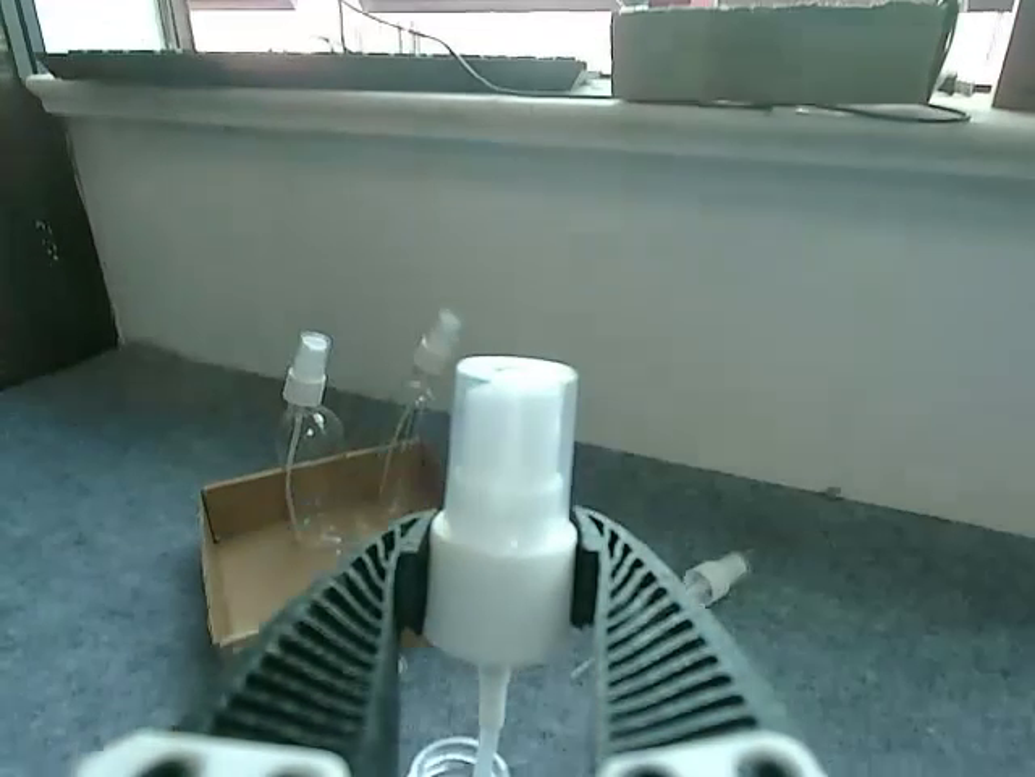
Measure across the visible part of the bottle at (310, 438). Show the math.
Real size ≈ 3.9 cm
Endpoints: (277, 438), (341, 439)
Size in pixels = √((341 − 277)² + (439 − 438)²) = 64 px
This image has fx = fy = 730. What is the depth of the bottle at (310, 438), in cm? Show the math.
Depth = focal length × real size ÷ size in pixels = 730 × 3.9 ÷ 64 = 44.5 cm
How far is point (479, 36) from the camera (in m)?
1.031
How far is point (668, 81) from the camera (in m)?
0.441
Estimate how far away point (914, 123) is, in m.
0.391
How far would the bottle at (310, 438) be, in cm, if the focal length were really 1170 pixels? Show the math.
Depth = focal length × real size ÷ size in pixels = 1170 × 3.9 ÷ 64 = 71.3 cm
